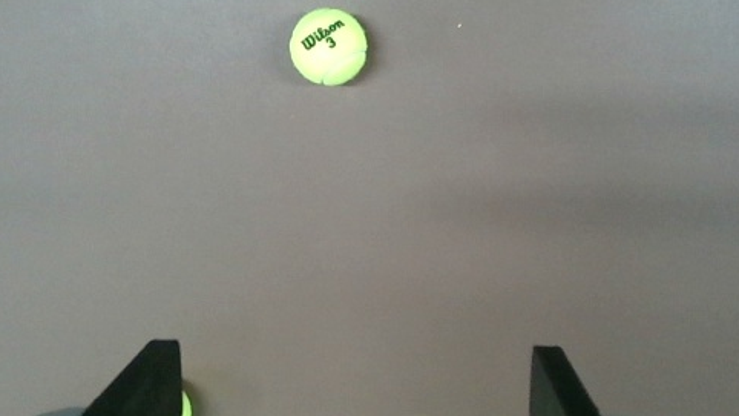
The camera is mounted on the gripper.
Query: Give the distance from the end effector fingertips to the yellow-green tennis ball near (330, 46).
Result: About 14.9 inches.
